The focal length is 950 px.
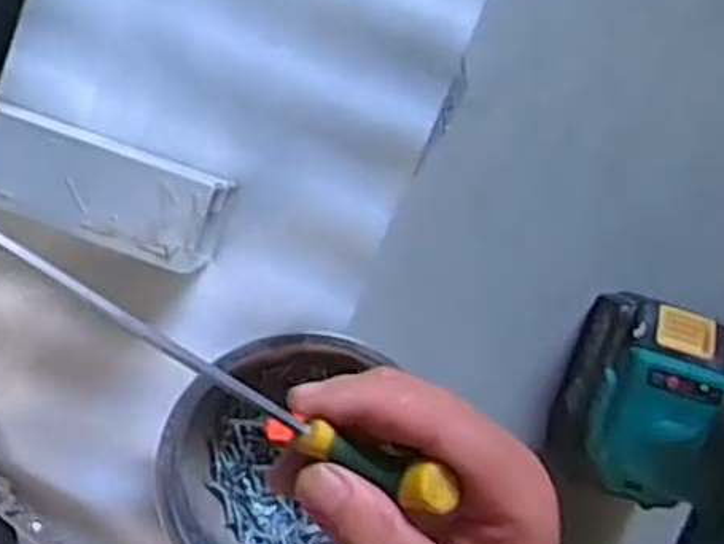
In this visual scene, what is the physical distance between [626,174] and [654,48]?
82 millimetres

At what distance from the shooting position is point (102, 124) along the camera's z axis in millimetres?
631

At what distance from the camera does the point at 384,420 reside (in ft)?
0.956

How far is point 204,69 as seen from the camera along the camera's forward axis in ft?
2.027

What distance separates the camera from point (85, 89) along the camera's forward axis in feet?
2.056

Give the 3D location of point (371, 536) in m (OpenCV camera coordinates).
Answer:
(0.002, 0.081, 0.291)

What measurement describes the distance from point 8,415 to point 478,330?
12.88 inches

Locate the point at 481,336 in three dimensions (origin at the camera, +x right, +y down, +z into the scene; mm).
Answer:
(77, 42, 639)

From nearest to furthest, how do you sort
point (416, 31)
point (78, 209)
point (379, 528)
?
point (379, 528) < point (78, 209) < point (416, 31)

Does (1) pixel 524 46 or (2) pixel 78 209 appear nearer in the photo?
(2) pixel 78 209

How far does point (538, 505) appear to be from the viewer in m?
0.304

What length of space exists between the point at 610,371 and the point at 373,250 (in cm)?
16.3

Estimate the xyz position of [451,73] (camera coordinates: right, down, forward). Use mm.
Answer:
(56, -127, 617)

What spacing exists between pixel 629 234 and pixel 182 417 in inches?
12.42

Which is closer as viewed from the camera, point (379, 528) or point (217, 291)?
point (379, 528)

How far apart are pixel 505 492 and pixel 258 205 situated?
0.368 m

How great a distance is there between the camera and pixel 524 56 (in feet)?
2.056

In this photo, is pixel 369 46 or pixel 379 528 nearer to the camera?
pixel 379 528

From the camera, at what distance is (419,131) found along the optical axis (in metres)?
0.619

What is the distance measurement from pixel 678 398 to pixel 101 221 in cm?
33.8

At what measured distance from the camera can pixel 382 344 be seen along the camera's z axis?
0.629 meters

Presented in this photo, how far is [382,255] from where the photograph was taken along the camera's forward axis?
62.6 cm

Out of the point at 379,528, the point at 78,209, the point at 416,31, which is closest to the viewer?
the point at 379,528
